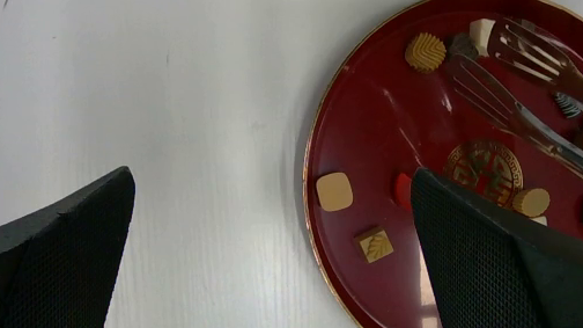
Would you disagree or agree with calling it a mistake to say the tan square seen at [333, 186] is left of the gripper from the camera's view? Answer: agree
Which direction, left or right, would the tan square travel in this view if relocated to the gripper's other side? Answer: left
If the camera swivels sideways, in which direction, left or right, is the round red plate seen at [390, 119] lost before it is ever centred? Answer: left
